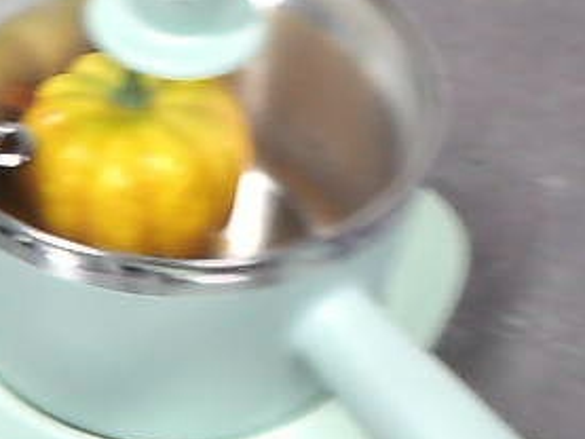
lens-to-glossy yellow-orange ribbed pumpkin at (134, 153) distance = 313 millimeters.
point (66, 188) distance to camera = 314 millimeters.
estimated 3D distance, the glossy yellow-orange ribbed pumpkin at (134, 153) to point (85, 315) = 80 millimeters.
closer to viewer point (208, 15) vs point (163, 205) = Point (208, 15).
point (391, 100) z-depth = 308 millimeters.
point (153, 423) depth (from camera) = 285 millimeters.
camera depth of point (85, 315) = 249 millimeters.
